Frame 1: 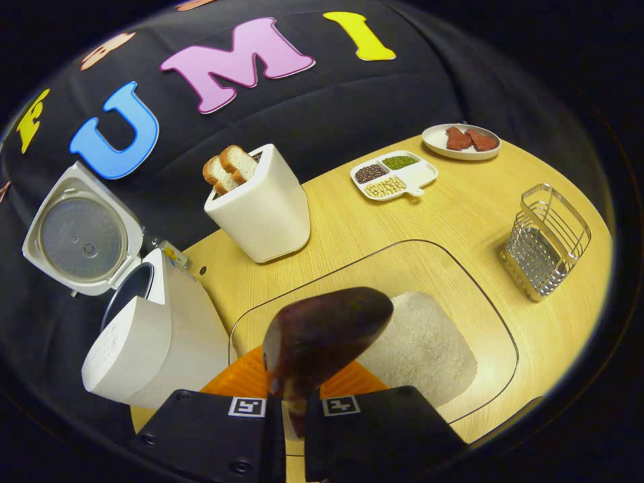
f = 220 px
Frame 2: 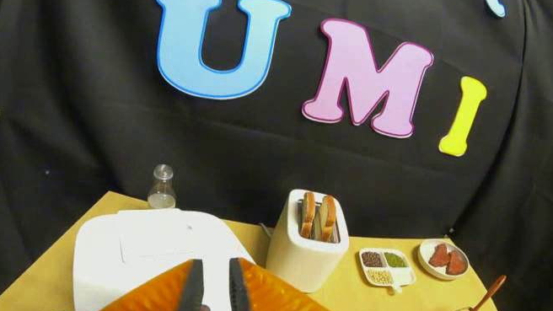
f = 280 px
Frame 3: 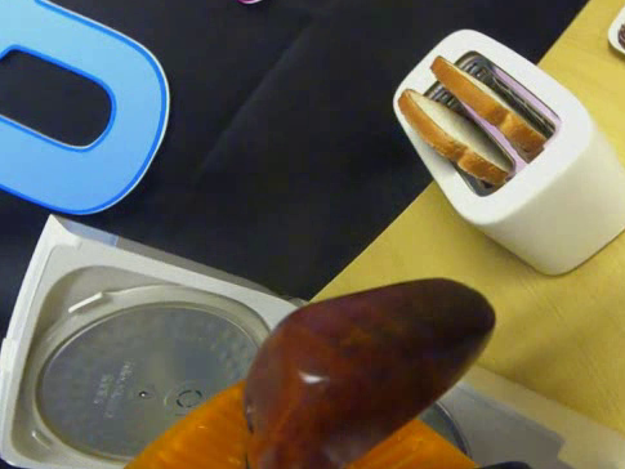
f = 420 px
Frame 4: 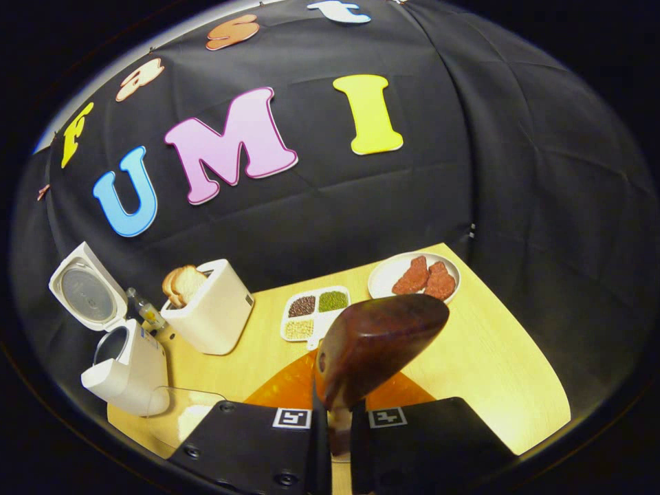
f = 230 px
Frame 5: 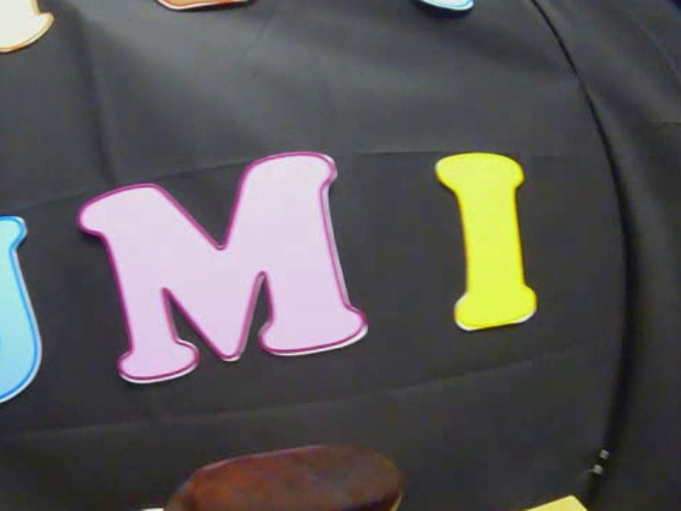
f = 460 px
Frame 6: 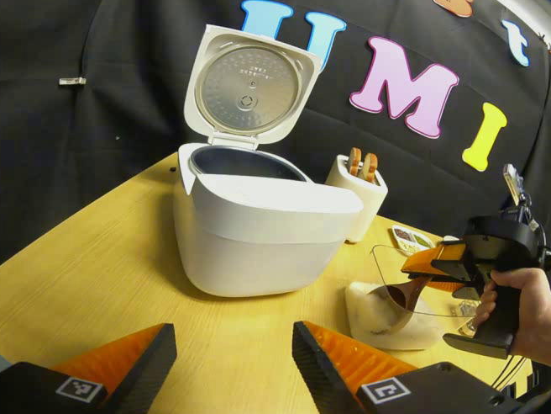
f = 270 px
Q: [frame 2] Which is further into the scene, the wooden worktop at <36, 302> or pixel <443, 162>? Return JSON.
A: {"answer": "pixel <443, 162>"}
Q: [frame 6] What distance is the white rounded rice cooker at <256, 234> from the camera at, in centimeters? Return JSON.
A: {"answer_cm": 29.0}
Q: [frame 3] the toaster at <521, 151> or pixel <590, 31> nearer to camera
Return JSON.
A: {"answer": "toaster at <521, 151>"}
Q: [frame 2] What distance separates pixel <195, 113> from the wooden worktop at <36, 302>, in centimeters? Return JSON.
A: {"answer_cm": 59.6}
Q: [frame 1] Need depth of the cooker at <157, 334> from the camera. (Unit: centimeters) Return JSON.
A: {"answer_cm": 14.5}
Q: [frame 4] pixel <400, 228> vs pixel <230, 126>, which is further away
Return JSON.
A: {"answer": "pixel <400, 228>"}
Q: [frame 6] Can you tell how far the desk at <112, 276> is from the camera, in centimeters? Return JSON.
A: {"answer_cm": 30.9}
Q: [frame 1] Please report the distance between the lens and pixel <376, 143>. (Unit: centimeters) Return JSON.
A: {"answer_cm": 62.5}
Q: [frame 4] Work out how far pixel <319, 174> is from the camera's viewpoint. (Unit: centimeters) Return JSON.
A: {"answer_cm": 59.6}
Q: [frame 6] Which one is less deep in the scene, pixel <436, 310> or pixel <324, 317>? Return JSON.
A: {"answer": "pixel <324, 317>"}
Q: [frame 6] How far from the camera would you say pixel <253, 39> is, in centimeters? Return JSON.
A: {"answer_cm": 38.4}
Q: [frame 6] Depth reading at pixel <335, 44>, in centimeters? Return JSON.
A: {"answer_cm": 67.2}
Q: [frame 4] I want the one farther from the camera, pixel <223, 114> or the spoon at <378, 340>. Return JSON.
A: {"answer": "pixel <223, 114>"}
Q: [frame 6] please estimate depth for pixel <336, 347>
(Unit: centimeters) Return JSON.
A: {"answer_cm": 11.5}
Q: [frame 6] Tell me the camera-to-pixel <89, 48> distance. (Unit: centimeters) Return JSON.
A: {"answer_cm": 57.1}
